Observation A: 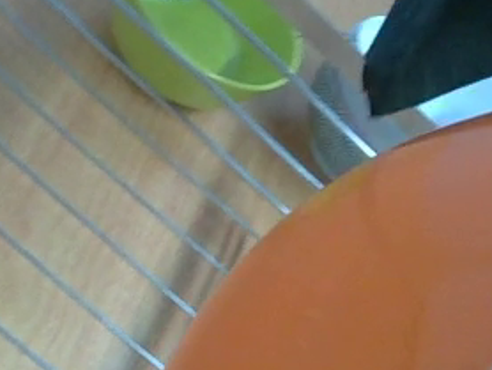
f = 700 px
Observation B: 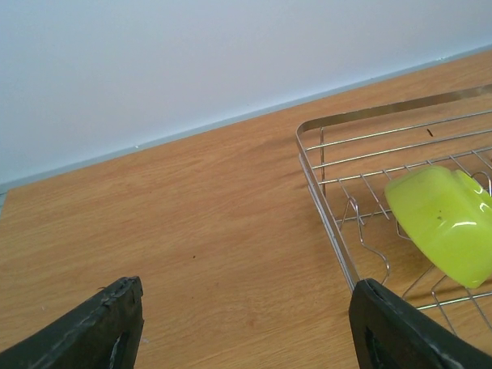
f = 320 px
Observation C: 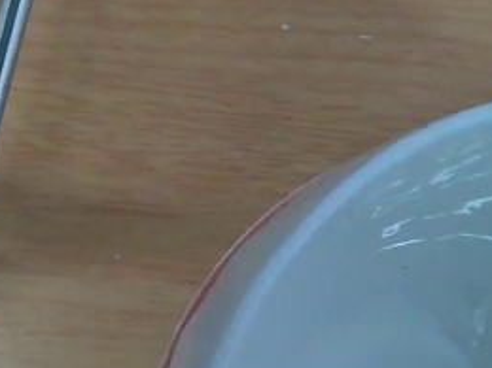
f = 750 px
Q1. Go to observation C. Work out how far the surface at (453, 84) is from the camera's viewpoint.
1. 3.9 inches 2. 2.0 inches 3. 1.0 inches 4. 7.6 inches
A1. 4. 7.6 inches

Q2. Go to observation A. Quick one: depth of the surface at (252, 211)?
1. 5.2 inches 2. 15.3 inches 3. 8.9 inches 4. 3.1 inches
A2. 2. 15.3 inches

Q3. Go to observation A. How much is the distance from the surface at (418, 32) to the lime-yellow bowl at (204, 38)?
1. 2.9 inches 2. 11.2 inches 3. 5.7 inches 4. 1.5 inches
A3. 2. 11.2 inches

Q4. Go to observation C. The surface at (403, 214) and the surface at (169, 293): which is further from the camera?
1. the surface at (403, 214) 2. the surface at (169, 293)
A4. 2. the surface at (169, 293)

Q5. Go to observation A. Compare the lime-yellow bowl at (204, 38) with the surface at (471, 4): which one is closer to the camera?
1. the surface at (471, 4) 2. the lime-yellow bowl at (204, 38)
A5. 1. the surface at (471, 4)

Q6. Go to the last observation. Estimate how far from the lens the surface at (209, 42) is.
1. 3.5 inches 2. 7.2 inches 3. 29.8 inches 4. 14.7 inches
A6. 2. 7.2 inches

